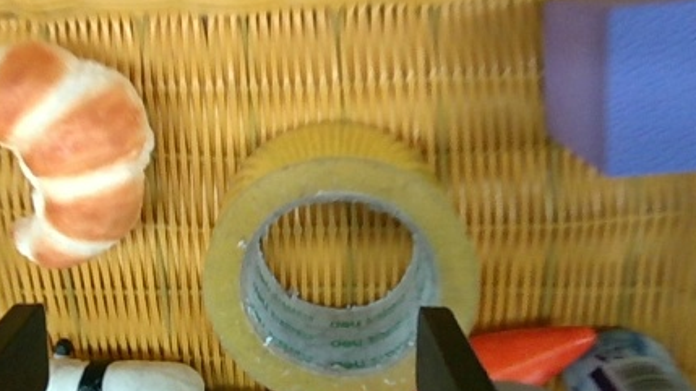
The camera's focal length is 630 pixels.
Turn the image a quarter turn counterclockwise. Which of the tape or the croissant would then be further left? The croissant
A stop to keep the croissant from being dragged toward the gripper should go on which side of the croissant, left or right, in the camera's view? Right
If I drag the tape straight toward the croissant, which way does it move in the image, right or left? Left
